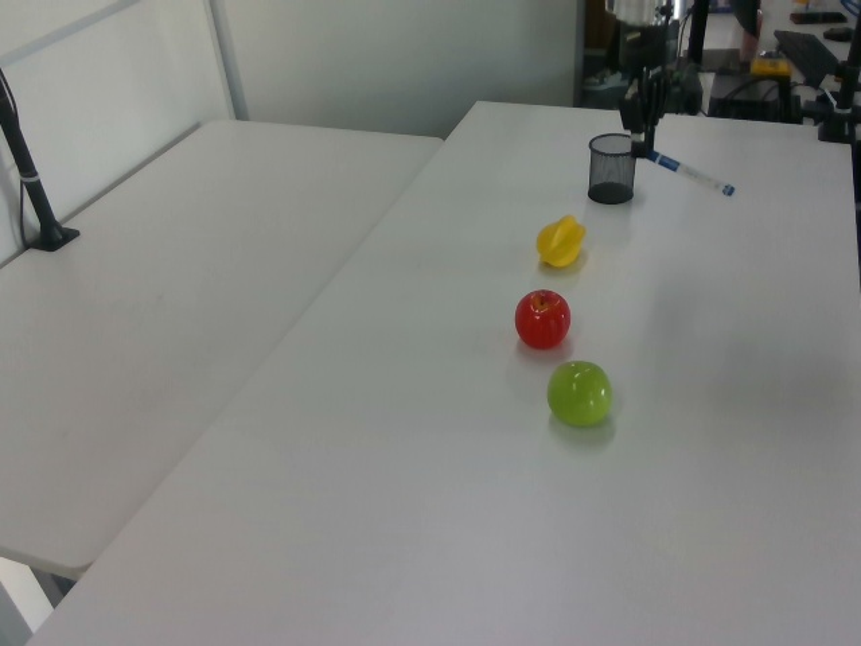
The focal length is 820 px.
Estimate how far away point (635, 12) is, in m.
1.040
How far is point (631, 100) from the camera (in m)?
1.074
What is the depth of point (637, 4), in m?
1.035
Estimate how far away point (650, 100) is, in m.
1.102
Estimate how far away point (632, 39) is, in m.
1.064
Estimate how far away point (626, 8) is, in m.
1.048
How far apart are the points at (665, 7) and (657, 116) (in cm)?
16.0
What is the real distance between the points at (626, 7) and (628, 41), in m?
0.043
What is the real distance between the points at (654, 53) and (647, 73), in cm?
3.0
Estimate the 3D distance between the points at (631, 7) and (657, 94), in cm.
13.2
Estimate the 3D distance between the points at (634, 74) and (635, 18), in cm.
7.2
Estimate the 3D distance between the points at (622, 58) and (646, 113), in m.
0.081
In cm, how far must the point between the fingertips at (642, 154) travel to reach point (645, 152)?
2.0
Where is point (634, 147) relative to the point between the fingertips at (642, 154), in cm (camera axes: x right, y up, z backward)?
-1.7, 0.5, 2.1
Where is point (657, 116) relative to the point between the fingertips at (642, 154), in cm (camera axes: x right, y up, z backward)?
1.6, 4.8, 2.0
